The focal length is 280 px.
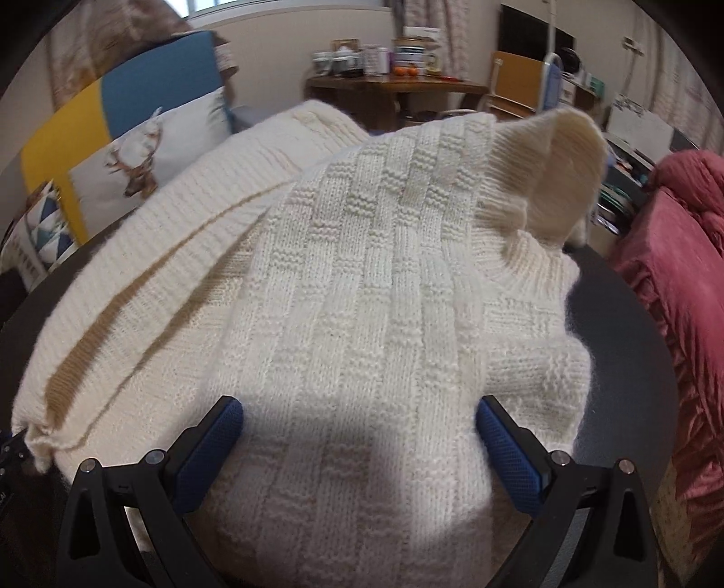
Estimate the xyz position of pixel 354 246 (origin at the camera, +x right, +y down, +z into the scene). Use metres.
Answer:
(-0.001, -0.037, 0.147)

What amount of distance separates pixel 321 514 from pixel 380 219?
0.14 metres

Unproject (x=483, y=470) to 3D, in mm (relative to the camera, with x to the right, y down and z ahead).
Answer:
(48, 58, 86)

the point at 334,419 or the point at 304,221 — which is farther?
the point at 304,221

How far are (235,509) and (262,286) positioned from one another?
0.352 feet

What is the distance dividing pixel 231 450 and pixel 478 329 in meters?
0.12

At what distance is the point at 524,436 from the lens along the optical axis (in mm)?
75

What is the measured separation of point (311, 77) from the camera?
0.83m

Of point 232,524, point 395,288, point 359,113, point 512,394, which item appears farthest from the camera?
point 359,113

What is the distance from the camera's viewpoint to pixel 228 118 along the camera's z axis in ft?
1.92

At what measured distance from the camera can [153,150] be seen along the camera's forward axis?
47.8 cm

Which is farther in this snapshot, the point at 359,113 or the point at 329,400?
the point at 359,113

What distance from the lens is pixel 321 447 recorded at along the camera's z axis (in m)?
0.10

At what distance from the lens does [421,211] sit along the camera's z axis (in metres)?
0.15

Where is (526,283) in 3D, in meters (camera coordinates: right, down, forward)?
(0.099, -0.019, 0.142)

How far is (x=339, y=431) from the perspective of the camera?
3.89 inches

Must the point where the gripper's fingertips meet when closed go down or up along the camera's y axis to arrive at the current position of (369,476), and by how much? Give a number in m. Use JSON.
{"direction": "down", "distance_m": 0.021}

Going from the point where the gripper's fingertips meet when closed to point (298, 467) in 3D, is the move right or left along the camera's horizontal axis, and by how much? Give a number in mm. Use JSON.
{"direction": "left", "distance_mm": 23}

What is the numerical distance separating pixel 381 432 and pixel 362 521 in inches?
1.38

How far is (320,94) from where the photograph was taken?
2.931ft

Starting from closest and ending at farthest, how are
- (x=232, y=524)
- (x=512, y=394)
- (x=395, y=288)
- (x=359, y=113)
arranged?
(x=232, y=524) → (x=512, y=394) → (x=395, y=288) → (x=359, y=113)

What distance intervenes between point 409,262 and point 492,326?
54mm

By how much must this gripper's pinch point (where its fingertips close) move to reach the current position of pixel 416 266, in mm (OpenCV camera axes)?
(30, -62, 13)

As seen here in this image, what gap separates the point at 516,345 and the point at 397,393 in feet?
0.20

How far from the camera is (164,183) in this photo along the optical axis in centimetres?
53.2

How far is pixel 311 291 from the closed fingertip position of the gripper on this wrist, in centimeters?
5.5

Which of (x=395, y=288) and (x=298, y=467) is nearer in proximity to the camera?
(x=298, y=467)
